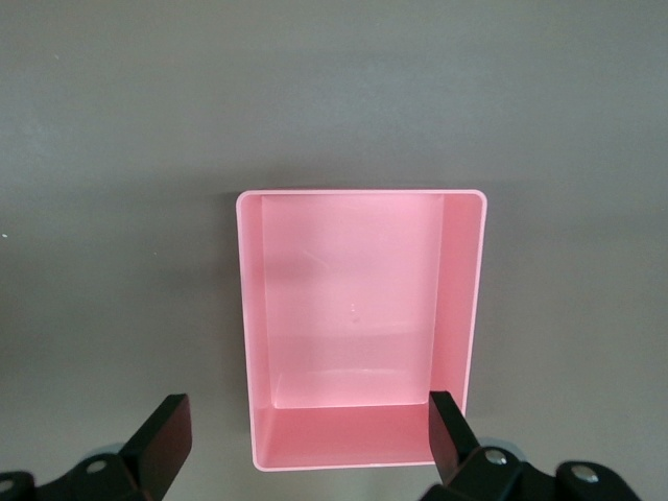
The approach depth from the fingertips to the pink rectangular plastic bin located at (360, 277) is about 343 mm.
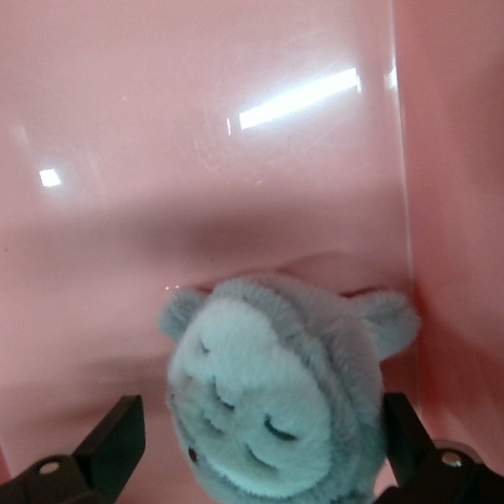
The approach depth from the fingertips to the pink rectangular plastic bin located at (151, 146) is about 21 mm.
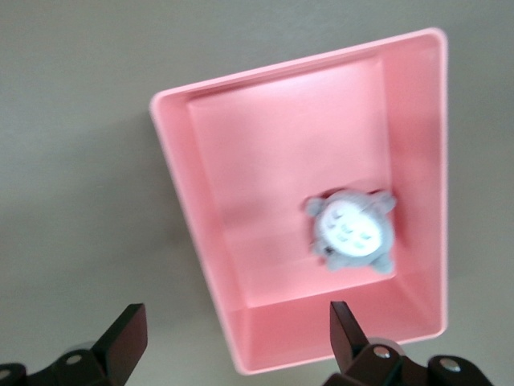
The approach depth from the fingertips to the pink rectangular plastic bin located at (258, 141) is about 210 mm.
